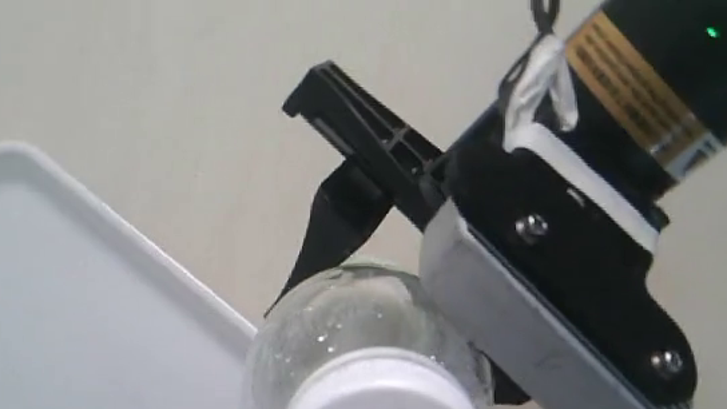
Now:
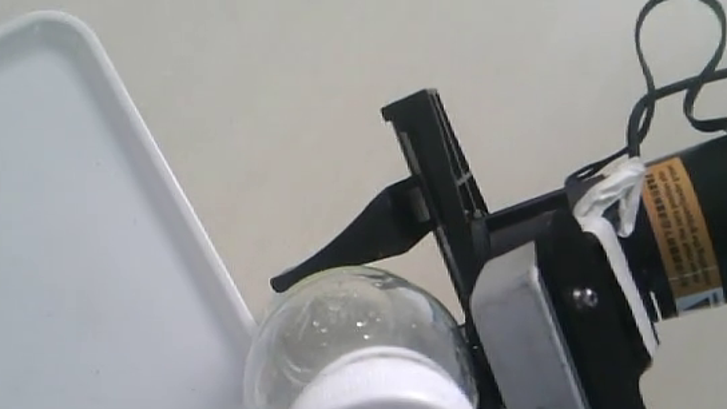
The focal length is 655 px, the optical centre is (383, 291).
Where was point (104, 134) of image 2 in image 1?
[84, 237]
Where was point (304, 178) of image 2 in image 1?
[278, 197]
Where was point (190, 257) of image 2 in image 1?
[205, 318]
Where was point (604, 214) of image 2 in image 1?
[535, 117]
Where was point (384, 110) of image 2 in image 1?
[285, 107]
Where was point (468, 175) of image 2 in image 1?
[404, 131]
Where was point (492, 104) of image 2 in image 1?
[430, 39]
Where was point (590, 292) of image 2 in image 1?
[533, 219]
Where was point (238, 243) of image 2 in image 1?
[243, 286]
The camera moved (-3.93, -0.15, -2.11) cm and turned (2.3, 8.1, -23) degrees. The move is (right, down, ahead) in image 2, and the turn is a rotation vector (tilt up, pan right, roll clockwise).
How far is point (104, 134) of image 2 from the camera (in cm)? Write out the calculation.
Same point in image 1: (84, 237)
Lens distortion: small
With the camera's turn undone = (84, 237) rotated by (-2.3, -8.1, 23) degrees = (13, 120)
Shift in x = 13 - 104 = -91 px
Pixels from centre = 13 - 383 = -370 px
Depth = (focal length × move right - pixels from centre × move ahead) / shift = (655 × (-3.93) - (-370) × (-2.11)) / (-91) = (-2574.15 - 780.7) / (-91) = -3354.85 / (-91) = 36.9 cm
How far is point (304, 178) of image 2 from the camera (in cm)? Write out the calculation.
Same point in image 1: (278, 197)
Lens distortion: small
With the camera's turn undone = (278, 197) rotated by (-2.3, -8.1, 23) degrees = (225, 168)
Shift in x = 225 - 304 = -79 px
Pixels from centre = 225 - 383 = -158 px
Depth = (focal length × move right - pixels from centre × move ahead) / shift = (655 × (-3.93) - (-158) × (-2.11)) / (-79) = (-2574.15 - 333.38) / (-79) = -2907.53 / (-79) = 36.8 cm
